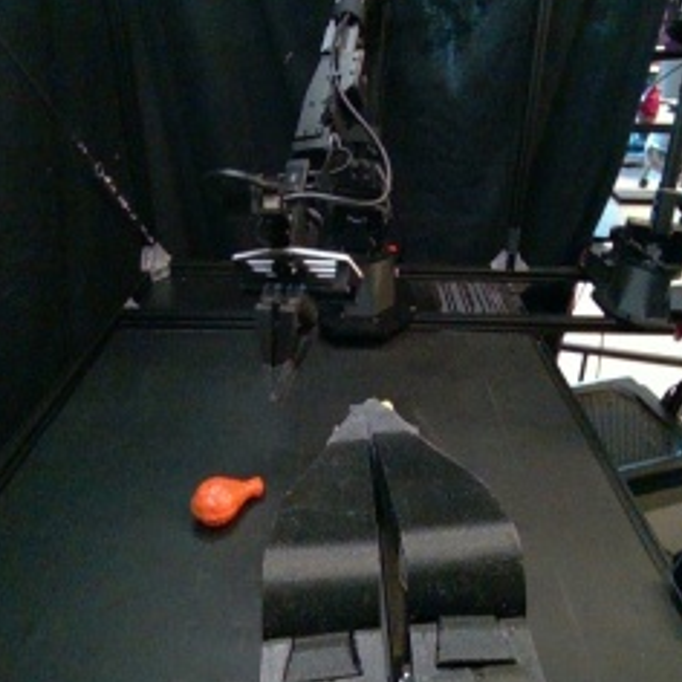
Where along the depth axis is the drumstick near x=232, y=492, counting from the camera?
I'd say 511 mm.
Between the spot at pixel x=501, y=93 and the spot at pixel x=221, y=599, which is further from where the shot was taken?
The spot at pixel x=501, y=93 is further.
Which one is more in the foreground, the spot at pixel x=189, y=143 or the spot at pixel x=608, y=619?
I'd say the spot at pixel x=608, y=619.
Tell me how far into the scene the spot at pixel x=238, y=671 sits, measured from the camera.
It's roughly 396 mm from the lens.
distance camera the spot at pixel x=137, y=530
Maybe 522 mm.
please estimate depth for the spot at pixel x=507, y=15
It's 892 mm away.
